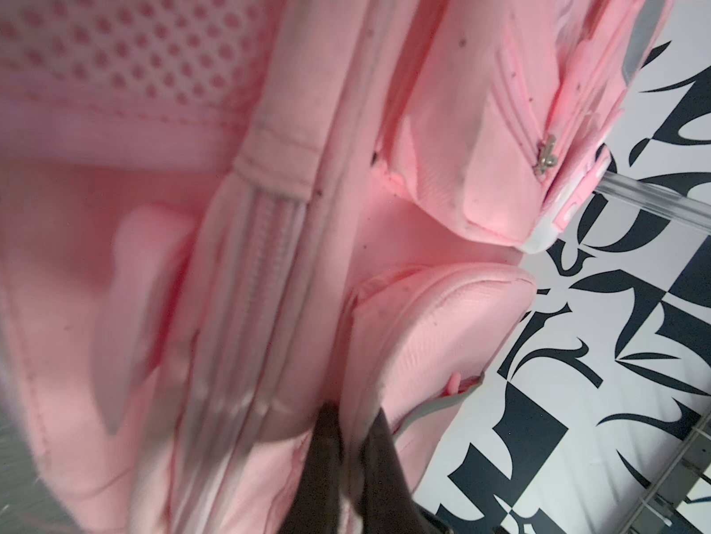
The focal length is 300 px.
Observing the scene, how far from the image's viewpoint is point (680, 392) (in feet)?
1.946

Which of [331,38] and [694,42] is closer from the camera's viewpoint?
[331,38]

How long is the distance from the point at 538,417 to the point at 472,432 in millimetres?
148

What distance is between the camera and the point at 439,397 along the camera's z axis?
170 mm

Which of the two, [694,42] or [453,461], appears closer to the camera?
[694,42]

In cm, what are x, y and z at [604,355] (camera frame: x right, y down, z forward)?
(52.0, 17.3, 65.0)

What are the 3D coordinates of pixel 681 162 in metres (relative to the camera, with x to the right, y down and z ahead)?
(0.582, -0.175, 0.545)

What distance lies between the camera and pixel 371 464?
7.1 centimetres

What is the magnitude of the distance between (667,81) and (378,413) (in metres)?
0.625

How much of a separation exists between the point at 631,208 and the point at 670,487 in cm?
49.8

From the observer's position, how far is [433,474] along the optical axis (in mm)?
756

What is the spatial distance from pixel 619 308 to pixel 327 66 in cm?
83.2

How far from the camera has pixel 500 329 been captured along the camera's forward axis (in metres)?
0.179

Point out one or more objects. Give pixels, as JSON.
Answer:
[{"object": "zip track", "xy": [261, 258]}]

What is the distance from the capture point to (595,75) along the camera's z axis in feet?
0.423

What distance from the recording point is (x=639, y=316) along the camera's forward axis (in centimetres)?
63.6

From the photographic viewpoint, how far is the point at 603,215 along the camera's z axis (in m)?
0.688

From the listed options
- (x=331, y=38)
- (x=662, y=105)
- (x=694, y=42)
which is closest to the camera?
(x=331, y=38)
